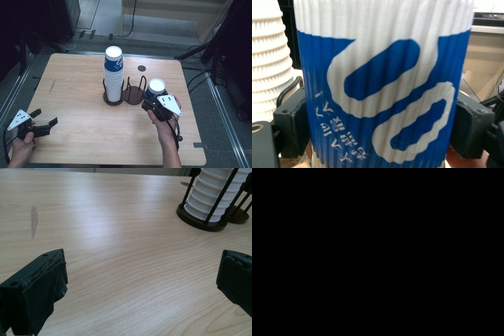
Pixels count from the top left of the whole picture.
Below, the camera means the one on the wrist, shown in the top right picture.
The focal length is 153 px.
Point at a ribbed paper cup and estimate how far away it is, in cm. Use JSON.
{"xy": [382, 87], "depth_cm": 4.7}
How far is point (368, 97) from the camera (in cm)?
4.8
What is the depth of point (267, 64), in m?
0.170
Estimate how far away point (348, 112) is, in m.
0.051
